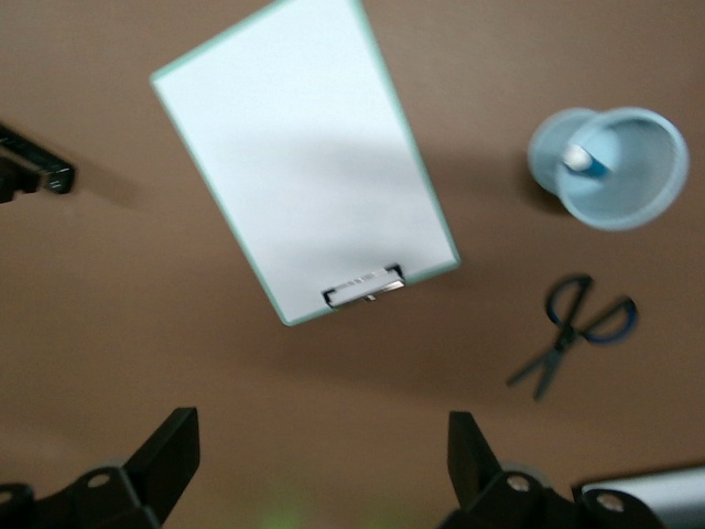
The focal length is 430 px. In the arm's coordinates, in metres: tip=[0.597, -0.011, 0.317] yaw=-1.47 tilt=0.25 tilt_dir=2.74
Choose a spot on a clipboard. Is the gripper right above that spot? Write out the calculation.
Clipboard: at (284, 110)
Spot straight below the gripper: (376, 225)
Offset right in the picture ≈ -0.093 m
Offset up in the picture ≈ 0.119 m
Picture right, in the arm's axes = (cos(yaw), sin(yaw)) = (cos(-1.47), sin(-1.47)) = (0.101, -0.995)
Picture up, in the arm's axes = (-sin(yaw), cos(yaw)) = (0.995, 0.101)
Move = offset right · picture right + offset up · picture up = -0.093 · (0.101, -0.995) + 0.119 · (0.995, 0.101) = (0.109, 0.105) m
Goal = tip + move = (0.597, -0.011) + (0.109, 0.105) = (0.706, 0.094) m
Distance to move = √(0.109² + 0.105²) = 0.151 m
Lined up (within 0.02 m)? 0.151 ≥ 0.02, so no
